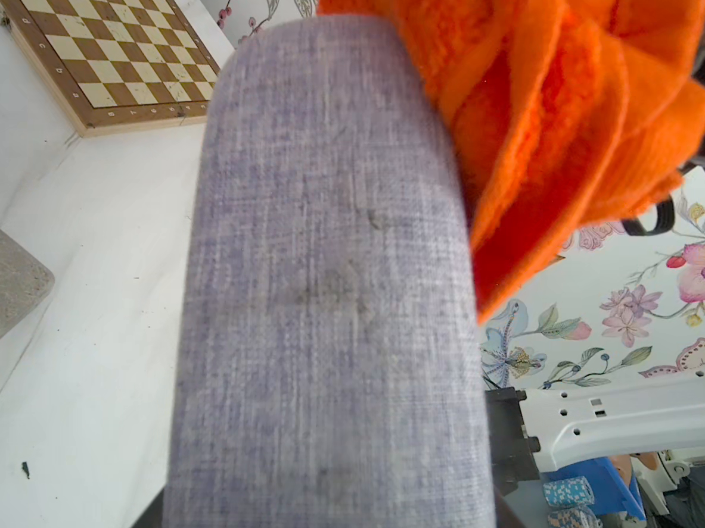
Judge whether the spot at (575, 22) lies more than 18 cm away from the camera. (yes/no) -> No.
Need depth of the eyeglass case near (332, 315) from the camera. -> Estimated at 7.0 cm.
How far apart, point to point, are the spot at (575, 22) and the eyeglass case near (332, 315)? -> Around 6.4 cm, point to point.
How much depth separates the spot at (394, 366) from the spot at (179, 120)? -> by 37.5 cm
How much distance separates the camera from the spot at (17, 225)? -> About 27.9 cm from the camera.
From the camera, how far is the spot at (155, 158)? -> Roughly 40.6 cm from the viewpoint.
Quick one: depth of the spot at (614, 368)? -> I'd estimate 70.3 cm.
